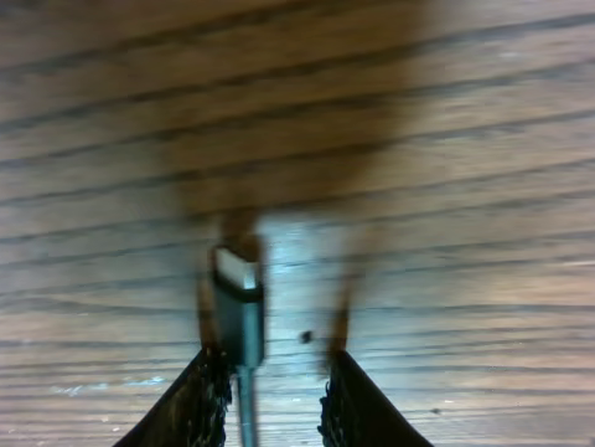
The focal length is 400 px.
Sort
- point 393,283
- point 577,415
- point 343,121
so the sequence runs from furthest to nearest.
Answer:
point 577,415 > point 393,283 > point 343,121

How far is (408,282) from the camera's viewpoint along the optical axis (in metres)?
0.083

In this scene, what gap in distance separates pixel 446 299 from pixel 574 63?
0.159ft

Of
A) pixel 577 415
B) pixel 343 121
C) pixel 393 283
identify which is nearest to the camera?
pixel 343 121

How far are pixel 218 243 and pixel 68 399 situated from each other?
0.227 feet

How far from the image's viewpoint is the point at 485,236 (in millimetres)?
77

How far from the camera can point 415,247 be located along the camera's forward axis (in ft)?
0.254

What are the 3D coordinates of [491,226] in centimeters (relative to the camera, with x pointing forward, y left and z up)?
(7.5, -3.6, -0.1)

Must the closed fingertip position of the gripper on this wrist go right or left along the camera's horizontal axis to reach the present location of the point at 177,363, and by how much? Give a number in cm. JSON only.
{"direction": "left", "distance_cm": 2.5}

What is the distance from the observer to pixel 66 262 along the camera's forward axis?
0.252 ft

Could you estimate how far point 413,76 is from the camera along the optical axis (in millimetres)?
59

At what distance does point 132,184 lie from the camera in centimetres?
6.7

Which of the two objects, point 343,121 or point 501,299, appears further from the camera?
point 501,299

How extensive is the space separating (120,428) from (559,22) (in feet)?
0.444

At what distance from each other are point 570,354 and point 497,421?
32 mm

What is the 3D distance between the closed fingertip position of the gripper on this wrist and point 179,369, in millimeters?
26

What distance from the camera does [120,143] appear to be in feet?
0.207

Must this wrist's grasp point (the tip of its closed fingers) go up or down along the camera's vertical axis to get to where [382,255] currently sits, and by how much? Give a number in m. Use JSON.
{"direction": "up", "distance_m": 0.028}

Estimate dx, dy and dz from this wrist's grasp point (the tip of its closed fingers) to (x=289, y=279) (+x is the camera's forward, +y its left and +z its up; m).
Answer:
(-0.013, -0.002, 0.023)

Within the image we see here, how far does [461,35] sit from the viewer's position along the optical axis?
5.5 cm

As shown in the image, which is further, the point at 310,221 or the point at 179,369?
the point at 179,369

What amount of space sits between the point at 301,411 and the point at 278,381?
0.016 meters

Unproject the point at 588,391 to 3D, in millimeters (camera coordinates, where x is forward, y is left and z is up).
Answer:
(109, -77, -45)

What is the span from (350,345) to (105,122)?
69 mm

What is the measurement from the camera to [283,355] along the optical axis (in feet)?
0.313

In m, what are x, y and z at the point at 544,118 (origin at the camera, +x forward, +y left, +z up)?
(0.063, -0.038, 0.016)
